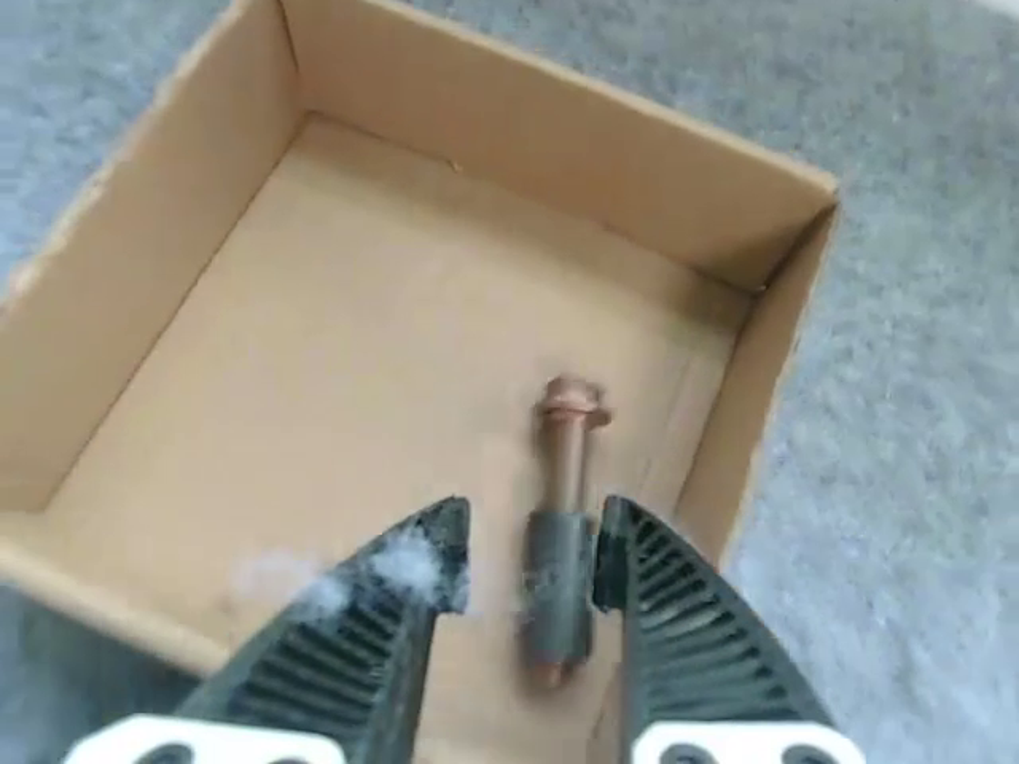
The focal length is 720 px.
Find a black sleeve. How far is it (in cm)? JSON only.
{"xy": [558, 557], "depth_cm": 17.8}
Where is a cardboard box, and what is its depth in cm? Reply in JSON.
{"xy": [193, 287], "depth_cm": 20.3}
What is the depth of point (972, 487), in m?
0.20
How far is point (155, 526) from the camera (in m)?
0.18
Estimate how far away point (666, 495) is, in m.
0.19
